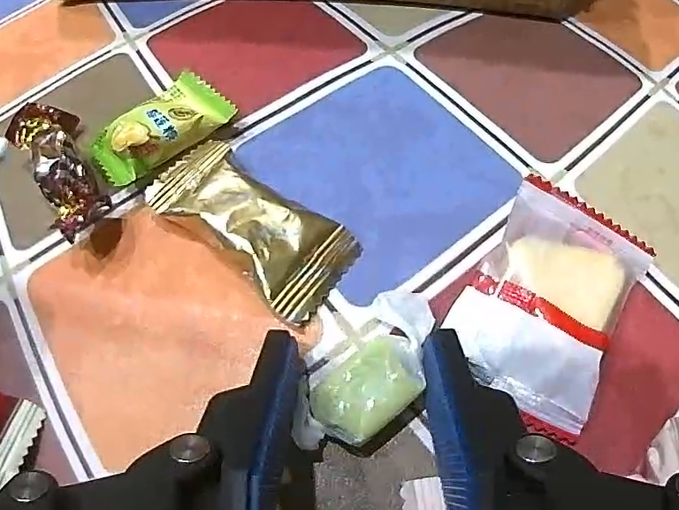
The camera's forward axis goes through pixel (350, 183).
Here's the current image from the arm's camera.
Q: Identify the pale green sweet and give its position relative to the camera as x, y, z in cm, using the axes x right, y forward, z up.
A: (0.0, 11.3, -4.3)
